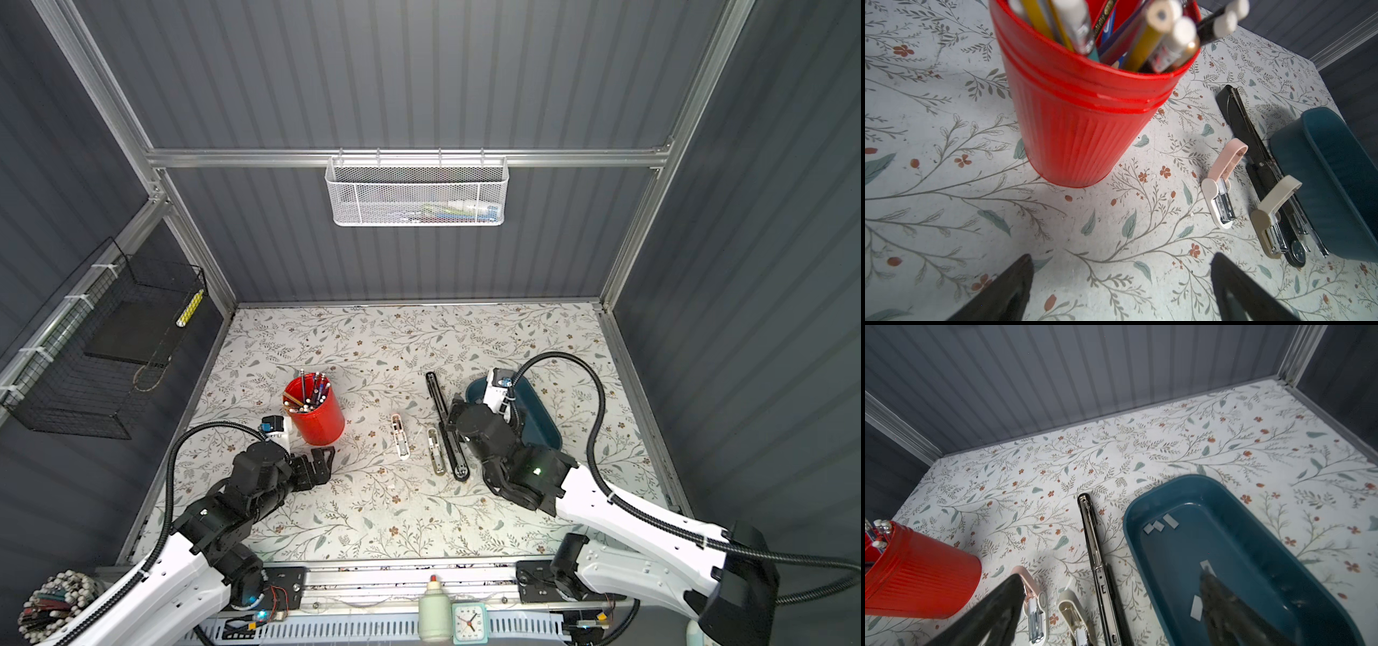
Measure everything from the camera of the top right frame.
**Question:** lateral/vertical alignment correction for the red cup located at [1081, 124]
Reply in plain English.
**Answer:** Translate 18 millimeters left and 63 millimeters up.

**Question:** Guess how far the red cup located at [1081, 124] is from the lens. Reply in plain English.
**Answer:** Maybe 88 millimeters.

